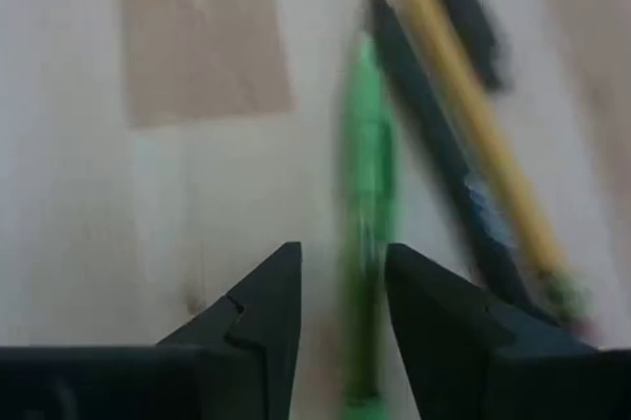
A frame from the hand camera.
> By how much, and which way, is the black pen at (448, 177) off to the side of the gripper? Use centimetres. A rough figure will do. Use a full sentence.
The side offset from the fingertips to the black pen at (448, 177) works out to 3 centimetres right.
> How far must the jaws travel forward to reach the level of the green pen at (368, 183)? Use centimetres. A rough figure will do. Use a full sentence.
Only counting the approach direction, the green pen at (368, 183) is forward of the fingertip plane by 1 centimetre.
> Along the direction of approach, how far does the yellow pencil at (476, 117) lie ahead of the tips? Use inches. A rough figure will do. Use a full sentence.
In the gripper's forward direction, the gap from the tips to the yellow pencil at (476, 117) measures 1 inch.
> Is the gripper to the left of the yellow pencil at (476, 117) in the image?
Yes.
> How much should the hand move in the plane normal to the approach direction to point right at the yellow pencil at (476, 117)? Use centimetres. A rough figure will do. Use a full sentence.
Aligning the claw with the yellow pencil at (476, 117) in the end effector's frame takes 4 centimetres right and 3 centimetres up.
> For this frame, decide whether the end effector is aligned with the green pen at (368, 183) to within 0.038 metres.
Yes.
